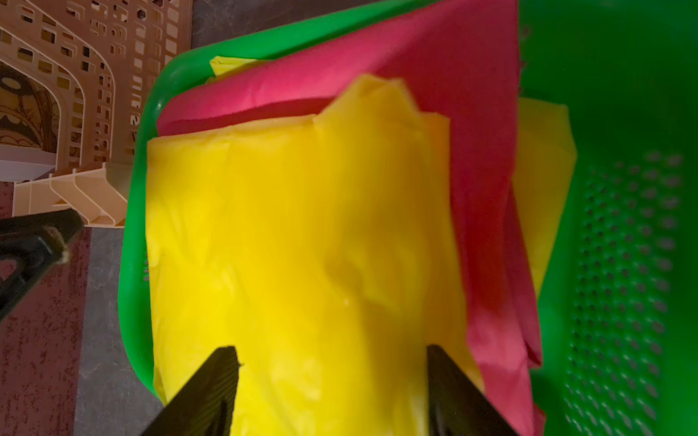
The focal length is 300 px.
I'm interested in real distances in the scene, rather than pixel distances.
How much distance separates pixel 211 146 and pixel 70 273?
621mm

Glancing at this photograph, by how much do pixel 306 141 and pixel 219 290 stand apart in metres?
0.09

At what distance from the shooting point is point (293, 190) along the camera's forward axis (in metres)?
0.13

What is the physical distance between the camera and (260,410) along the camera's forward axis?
14.7cm

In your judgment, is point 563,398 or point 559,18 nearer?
point 559,18

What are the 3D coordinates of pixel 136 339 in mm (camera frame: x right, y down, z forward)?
(-199, 105, 270)

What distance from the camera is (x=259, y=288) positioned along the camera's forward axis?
0.465 feet

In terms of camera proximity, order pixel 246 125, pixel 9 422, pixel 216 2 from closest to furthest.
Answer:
pixel 246 125, pixel 216 2, pixel 9 422

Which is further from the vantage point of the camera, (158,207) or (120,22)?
(120,22)

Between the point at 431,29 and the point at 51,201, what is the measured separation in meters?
0.59

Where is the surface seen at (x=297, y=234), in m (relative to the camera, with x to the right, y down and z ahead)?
(-0.023, 0.006, 0.131)

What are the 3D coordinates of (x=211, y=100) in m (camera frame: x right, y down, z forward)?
(-0.095, -0.076, 0.194)

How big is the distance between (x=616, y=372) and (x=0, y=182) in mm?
768

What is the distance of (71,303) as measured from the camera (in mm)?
554

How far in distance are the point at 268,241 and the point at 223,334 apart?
60mm

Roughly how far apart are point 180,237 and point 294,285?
9.8cm

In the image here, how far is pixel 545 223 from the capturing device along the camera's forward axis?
0.504 ft

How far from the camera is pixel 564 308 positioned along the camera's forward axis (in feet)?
0.64

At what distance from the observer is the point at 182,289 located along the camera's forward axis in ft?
0.59

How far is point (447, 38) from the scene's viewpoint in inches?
4.73

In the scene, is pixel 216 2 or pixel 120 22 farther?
pixel 216 2

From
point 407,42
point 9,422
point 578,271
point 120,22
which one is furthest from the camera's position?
point 9,422

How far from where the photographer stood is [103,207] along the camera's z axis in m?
0.37
